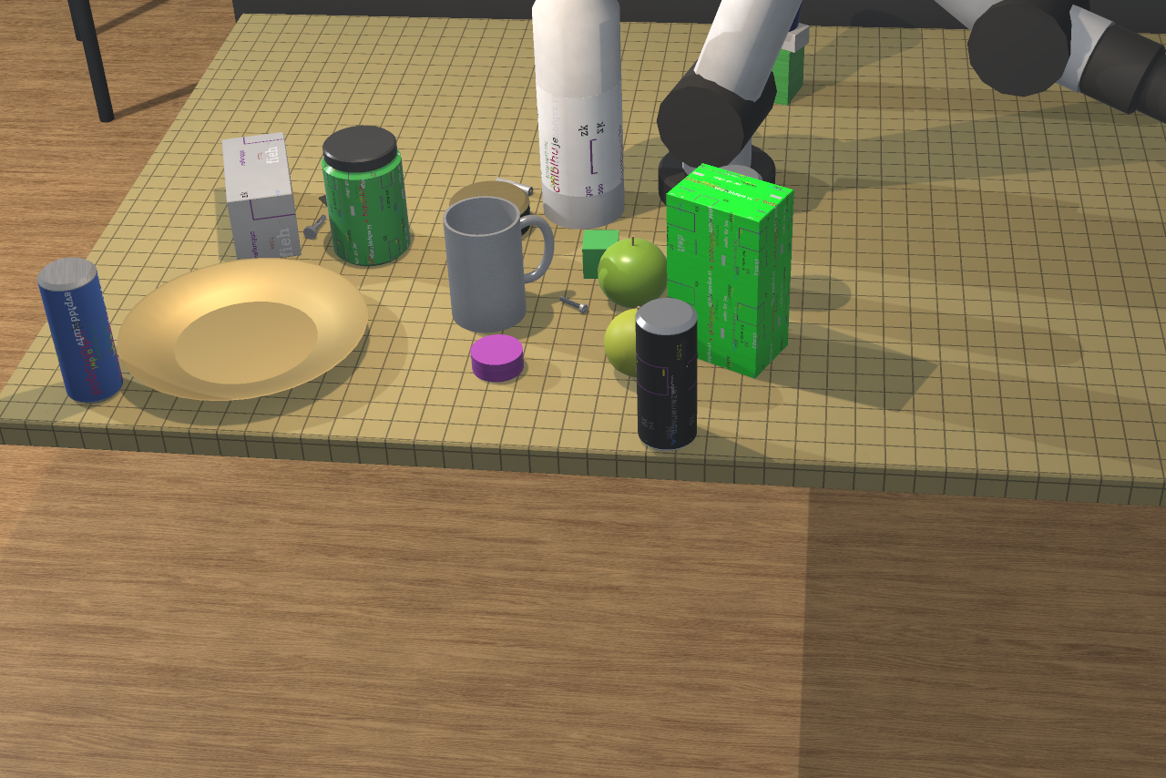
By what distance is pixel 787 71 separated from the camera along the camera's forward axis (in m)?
2.065

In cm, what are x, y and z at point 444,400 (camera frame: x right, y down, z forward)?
(-12.8, 1.1, 165.7)

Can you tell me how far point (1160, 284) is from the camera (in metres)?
1.767

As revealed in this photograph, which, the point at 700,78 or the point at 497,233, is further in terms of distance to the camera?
the point at 700,78

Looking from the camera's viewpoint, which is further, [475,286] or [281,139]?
[281,139]

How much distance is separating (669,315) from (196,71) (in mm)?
2280

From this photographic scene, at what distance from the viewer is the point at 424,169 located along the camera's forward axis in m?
2.001

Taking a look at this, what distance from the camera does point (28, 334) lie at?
2.835 metres

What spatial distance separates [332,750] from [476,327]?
64.6 cm

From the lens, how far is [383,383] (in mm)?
1681

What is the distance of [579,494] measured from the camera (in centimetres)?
247.4

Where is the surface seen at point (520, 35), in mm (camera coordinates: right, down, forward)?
(-79, -449, 2265)

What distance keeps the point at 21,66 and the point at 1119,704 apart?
2526 mm

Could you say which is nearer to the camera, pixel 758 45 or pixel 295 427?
pixel 295 427

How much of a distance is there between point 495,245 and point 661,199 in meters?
0.298

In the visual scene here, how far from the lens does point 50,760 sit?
2118mm

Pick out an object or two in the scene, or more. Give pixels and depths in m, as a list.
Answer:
- box (732,264): 1.606 m
- plate (242,329): 1.754 m

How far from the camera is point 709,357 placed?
1.684m
